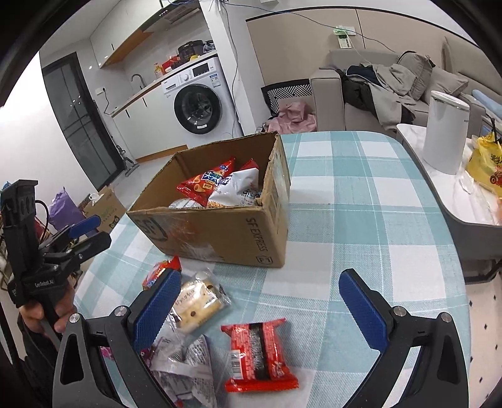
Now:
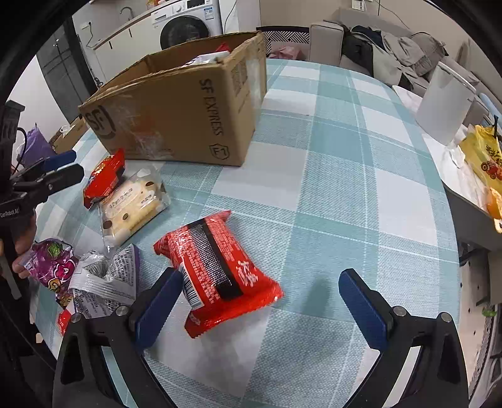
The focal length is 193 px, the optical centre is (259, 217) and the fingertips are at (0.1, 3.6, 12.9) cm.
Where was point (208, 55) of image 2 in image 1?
[241, 173]
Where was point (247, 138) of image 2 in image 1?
[284, 243]
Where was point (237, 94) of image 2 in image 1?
[274, 220]
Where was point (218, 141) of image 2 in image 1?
[263, 254]
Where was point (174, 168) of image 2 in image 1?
[226, 269]
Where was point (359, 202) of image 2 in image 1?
[377, 282]
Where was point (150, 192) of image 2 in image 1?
[212, 294]
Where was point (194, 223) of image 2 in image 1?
[254, 325]
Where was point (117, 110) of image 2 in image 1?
[168, 225]
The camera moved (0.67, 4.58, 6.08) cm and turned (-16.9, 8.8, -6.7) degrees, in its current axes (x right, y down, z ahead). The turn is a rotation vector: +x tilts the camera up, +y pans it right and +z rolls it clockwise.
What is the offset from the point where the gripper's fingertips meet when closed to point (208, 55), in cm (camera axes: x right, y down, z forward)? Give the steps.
In image 1: (241, 173)
Lens distortion: too large to triangulate
Depth ≈ 14.5 cm
Right of the camera ≈ -5.4 cm
Down from the camera ≈ -17.1 cm
Offset = (right, down, depth) − fingertips = (-5.4, -17.1, 14.5) − (0.1, 3.6, 12.9) = (-5.5, -20.7, 1.6) cm
Is that point where the fingertips would close? no
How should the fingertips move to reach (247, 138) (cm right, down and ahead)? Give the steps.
In image 1: (284, 243)
Lens distortion: too large to triangulate
Depth ≈ 19.4 cm
Right of the camera ≈ -1.3 cm
Down from the camera ≈ -8.4 cm
Offset = (right, down, depth) − fingertips = (-1.3, -8.4, 19.4) − (0.1, 3.6, 12.9) = (-1.4, -12.0, 6.5) cm
Is that point where the fingertips would close? no
